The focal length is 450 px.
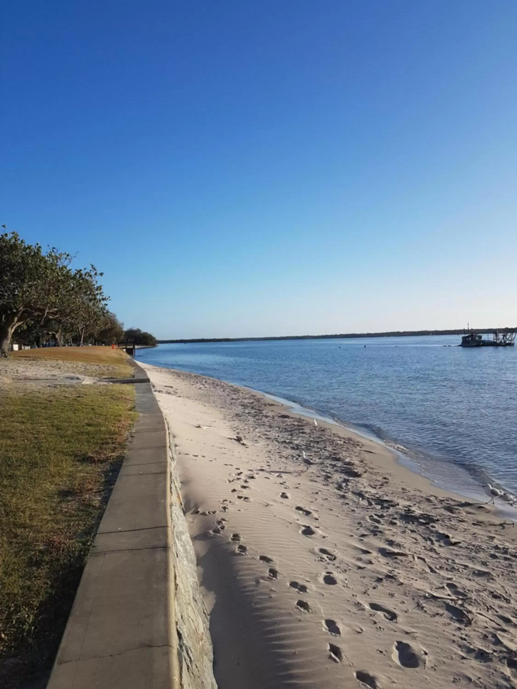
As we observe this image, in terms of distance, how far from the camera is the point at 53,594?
11.1 feet

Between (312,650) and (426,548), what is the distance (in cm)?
288

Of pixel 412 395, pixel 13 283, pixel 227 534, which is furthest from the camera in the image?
pixel 13 283

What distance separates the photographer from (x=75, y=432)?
8.21m

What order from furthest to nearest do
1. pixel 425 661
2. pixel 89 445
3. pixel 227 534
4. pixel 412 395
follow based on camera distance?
1. pixel 412 395
2. pixel 89 445
3. pixel 227 534
4. pixel 425 661

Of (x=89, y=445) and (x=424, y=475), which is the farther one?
(x=424, y=475)

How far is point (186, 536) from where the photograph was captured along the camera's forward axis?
531 cm

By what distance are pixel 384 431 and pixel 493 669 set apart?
39.8 feet

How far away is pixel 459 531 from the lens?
6.76 metres

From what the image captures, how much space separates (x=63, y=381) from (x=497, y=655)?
17.3 m

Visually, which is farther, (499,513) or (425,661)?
(499,513)

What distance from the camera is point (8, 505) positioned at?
490cm

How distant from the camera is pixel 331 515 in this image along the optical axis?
22.9 feet

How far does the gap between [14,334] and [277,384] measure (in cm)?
4217

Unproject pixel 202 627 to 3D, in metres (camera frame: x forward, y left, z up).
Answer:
(3.83, 0.48, -2.42)

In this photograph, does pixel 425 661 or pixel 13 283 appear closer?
pixel 425 661

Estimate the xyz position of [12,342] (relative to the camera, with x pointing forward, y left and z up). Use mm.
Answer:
(58406, 32044, 284)

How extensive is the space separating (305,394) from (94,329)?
197 feet

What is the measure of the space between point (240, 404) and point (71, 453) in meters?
14.0

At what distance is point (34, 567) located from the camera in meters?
3.74

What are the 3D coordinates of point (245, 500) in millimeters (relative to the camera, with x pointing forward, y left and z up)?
(7031, 207, -2450)

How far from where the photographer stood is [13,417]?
936 centimetres

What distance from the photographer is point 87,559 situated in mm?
3748
